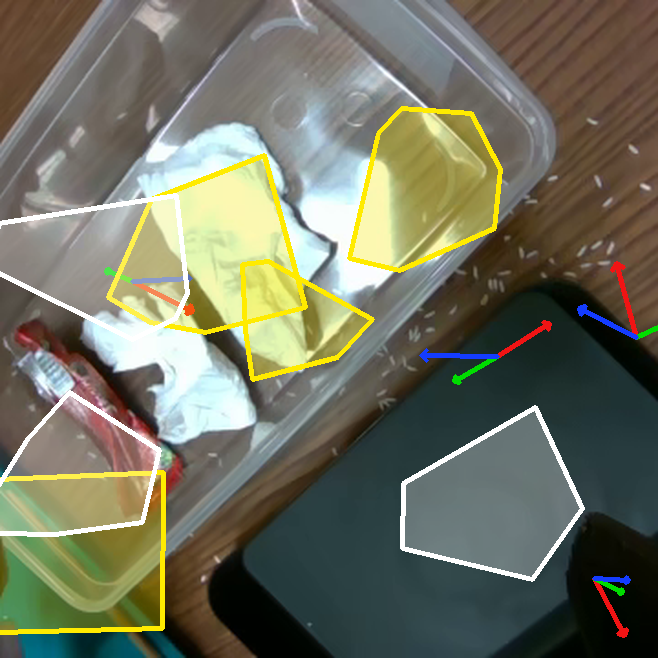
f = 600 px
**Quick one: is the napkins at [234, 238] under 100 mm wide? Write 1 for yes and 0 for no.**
1

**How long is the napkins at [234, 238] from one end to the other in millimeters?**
Estimated 123 mm.

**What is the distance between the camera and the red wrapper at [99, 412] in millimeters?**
366 mm.

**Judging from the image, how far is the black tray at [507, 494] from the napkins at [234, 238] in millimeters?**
Around 211 mm.

